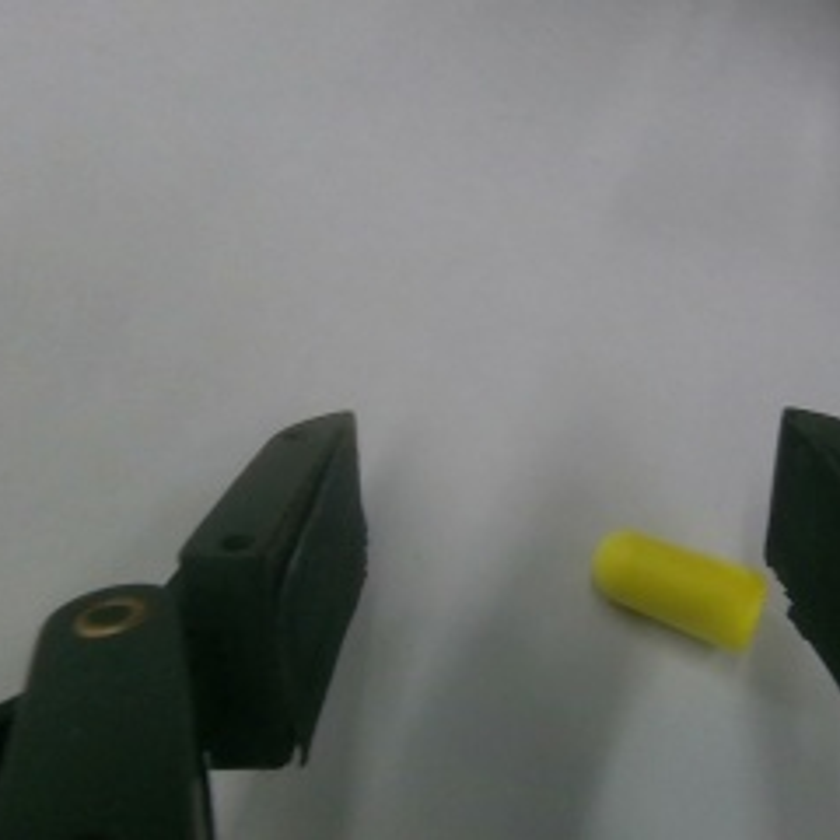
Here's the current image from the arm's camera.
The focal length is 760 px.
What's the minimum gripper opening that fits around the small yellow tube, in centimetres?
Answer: 1.2 cm
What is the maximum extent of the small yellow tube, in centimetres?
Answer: 2.5 cm
